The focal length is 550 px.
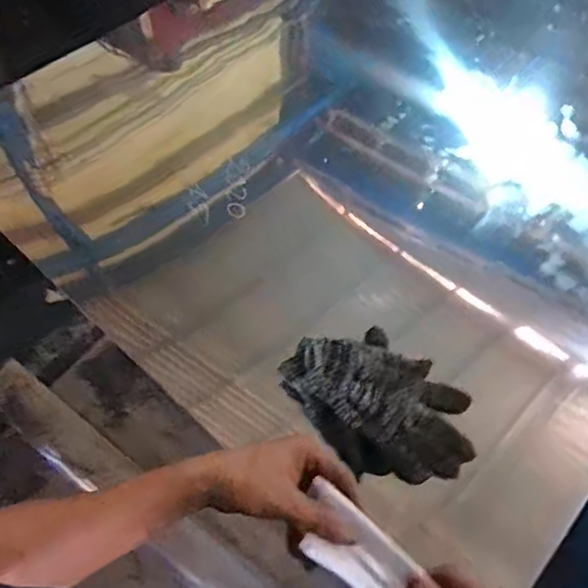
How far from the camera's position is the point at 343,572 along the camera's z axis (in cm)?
46.2

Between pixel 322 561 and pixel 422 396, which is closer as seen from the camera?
pixel 322 561

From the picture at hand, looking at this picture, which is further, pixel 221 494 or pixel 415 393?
pixel 415 393

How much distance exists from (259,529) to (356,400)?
3.274ft

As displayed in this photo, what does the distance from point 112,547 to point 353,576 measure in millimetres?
204

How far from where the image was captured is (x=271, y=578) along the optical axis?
4.805ft

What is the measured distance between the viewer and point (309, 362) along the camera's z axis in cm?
68.3

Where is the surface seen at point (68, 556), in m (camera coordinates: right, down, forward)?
(-0.185, 0.215, 0.454)

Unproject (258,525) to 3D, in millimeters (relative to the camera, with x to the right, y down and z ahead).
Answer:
(-95, 630, 1507)

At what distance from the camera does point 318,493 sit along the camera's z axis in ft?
1.59

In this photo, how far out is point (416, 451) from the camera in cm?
65.8

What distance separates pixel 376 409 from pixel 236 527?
3.295 ft

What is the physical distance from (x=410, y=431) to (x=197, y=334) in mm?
1951

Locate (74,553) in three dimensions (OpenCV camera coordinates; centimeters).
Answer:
(-18.1, 21.3, 45.5)

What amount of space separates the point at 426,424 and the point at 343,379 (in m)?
0.12

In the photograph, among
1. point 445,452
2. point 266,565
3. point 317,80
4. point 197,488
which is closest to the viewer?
point 197,488

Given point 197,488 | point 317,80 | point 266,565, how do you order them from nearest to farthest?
1. point 197,488
2. point 317,80
3. point 266,565

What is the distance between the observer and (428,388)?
0.69 metres

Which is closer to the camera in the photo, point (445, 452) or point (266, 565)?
point (445, 452)

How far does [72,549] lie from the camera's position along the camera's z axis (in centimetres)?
45.3

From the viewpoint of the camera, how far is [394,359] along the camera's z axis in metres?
0.70

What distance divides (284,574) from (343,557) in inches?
45.37

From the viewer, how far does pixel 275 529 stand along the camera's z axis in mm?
1498
